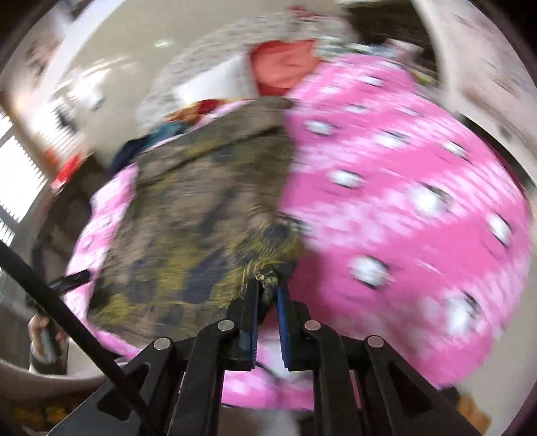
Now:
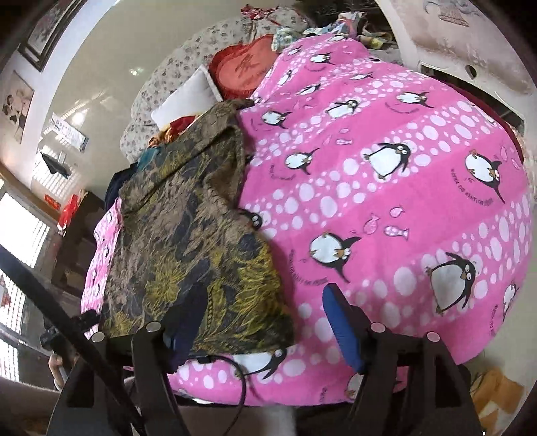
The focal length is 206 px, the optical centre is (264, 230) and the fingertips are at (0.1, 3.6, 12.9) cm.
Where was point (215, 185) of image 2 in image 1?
[258, 182]
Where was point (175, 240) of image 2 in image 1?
[202, 230]
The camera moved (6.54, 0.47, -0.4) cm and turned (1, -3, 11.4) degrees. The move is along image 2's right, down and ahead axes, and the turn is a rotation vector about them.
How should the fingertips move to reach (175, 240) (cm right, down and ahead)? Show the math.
In image 1: (202, 230)
Lens distortion: too large to triangulate
Depth ≈ 29.6 cm
Right of the camera ≈ -13.8 cm
Down from the camera ≈ 1.6 cm
Offset = (right, down, depth) - fingertips = (-13.8, 1.6, 29.6) - (0.1, 3.6, 12.9) = (-13.9, -2.0, 16.7) cm
Between the fingers? no
